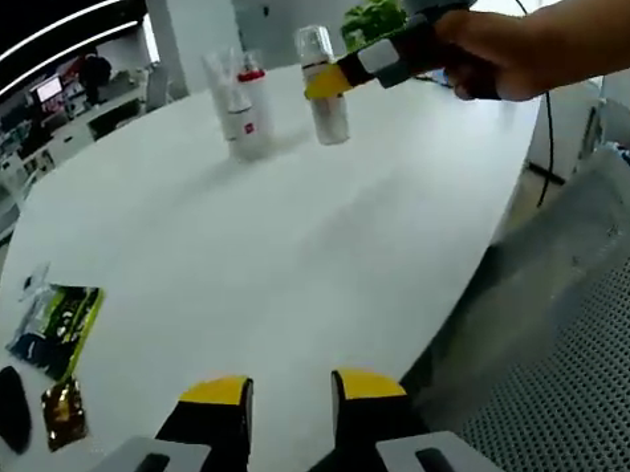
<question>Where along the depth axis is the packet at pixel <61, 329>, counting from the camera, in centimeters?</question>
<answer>Roughly 19 cm.</answer>
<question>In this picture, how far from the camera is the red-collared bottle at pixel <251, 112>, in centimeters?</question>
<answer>Approximately 37 cm.</answer>
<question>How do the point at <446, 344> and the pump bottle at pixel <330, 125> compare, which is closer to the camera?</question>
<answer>The point at <446, 344> is nearer.</answer>
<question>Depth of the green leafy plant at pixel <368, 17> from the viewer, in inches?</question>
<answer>31 in.</answer>
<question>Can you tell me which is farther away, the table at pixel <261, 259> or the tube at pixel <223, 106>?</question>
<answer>It's the tube.</answer>
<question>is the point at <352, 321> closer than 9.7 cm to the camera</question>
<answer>No.</answer>
